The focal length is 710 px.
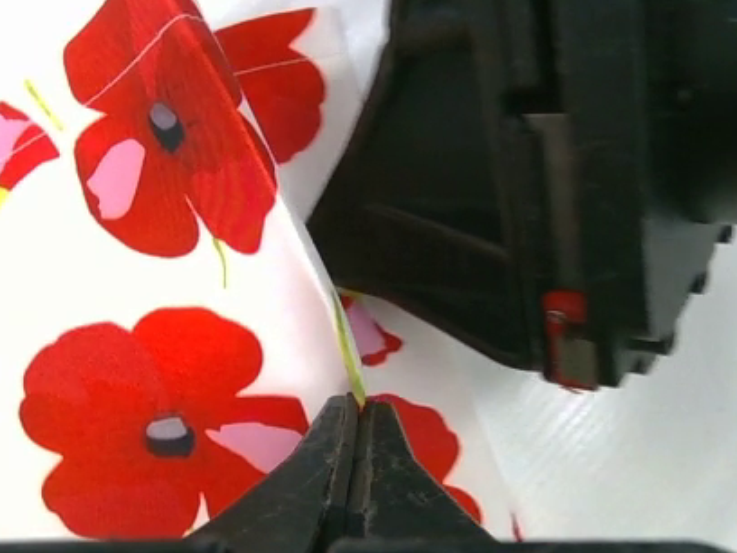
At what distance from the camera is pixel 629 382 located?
194 mm

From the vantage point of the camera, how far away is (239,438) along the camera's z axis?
0.173 metres

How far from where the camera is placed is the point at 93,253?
182 millimetres

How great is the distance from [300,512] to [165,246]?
0.111 meters

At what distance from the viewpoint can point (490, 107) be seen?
10.7 centimetres

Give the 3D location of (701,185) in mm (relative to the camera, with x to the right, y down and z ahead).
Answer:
(47, -13, 100)

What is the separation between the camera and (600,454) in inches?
7.62

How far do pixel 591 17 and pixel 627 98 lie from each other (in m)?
0.011

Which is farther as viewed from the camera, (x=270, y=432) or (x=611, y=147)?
(x=270, y=432)

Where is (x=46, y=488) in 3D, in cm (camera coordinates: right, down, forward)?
(-8.1, 5.3, 17.6)

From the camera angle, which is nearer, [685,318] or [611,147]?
[611,147]

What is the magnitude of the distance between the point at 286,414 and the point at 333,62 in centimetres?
9.4

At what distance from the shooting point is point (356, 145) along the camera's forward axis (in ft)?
0.493

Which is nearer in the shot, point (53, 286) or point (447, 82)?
point (447, 82)

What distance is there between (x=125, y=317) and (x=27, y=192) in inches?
1.58

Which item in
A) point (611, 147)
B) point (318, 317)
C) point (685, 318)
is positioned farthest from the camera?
point (685, 318)

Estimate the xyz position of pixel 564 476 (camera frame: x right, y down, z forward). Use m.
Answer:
(0.055, 0.056, 0.193)

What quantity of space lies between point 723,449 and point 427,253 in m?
0.112

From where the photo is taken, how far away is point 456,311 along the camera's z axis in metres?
0.149

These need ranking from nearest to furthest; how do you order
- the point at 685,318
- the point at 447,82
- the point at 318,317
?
1. the point at 447,82
2. the point at 318,317
3. the point at 685,318

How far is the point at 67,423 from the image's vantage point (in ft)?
0.582

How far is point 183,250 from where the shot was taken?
0.179 m

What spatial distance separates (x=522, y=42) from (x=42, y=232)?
5.29 inches
